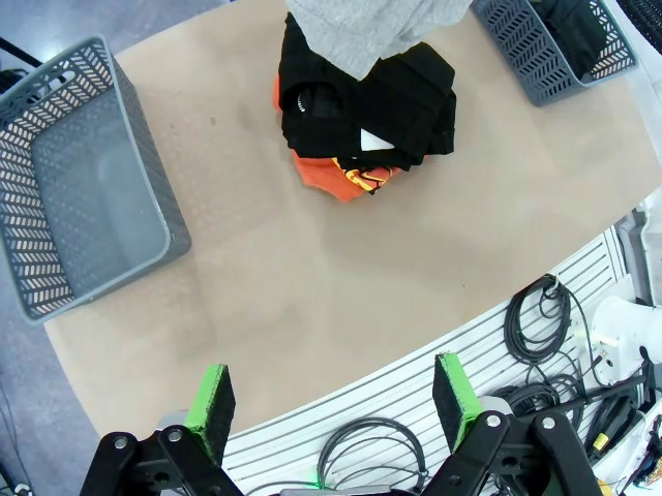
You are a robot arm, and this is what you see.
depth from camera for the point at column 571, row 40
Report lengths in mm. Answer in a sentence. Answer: The distance between the lens and the point at column 571, row 40 is 424 millimetres.
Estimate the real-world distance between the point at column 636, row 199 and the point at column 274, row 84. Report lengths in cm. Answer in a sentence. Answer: The distance separating the point at column 636, row 199 and the point at column 274, row 84 is roughly 69.9 centimetres.
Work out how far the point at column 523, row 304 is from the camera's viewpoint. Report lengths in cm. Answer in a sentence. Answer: From the viewpoint of this photo, the point at column 523, row 304 is 66.9 centimetres away.
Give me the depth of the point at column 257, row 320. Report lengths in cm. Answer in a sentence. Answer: The point at column 257, row 320 has a depth from the camera of 48.0 centimetres.
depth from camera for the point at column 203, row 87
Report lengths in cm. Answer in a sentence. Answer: The point at column 203, row 87 lies at roughly 47.7 centimetres from the camera.
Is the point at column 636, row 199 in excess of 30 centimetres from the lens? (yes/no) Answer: yes
